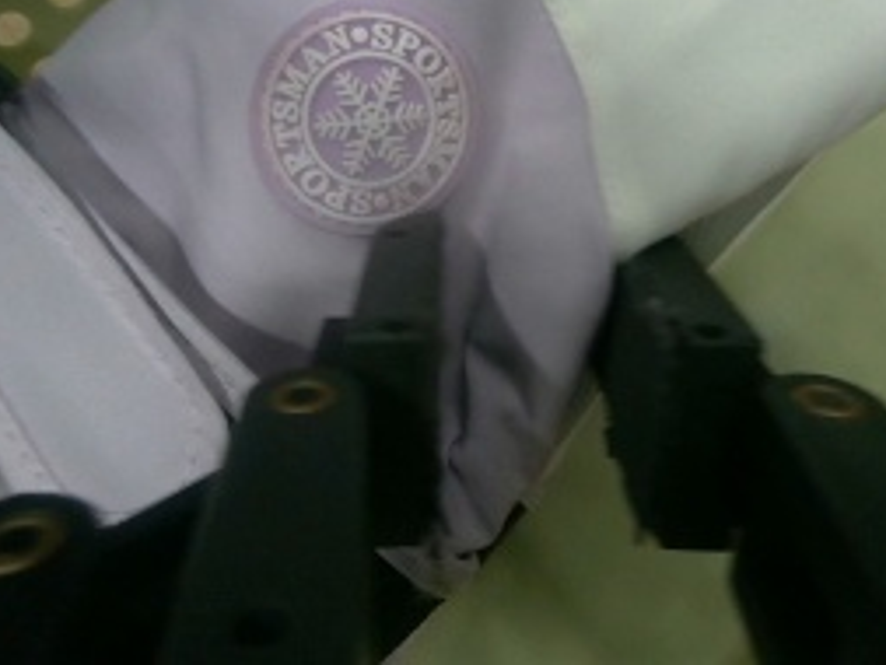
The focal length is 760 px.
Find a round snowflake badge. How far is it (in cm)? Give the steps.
Pixel: (369, 120)
Opposite edges: (260, 117), (467, 117)
Apparent size = 467 - 260 = 207 px
Real size: about 2.5 cm
Depth = focal length * real size / apparent size = 760 * 2.5 / 207 = 9.2 cm
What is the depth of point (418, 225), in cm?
9.4
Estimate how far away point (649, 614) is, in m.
0.148
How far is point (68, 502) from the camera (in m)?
0.062
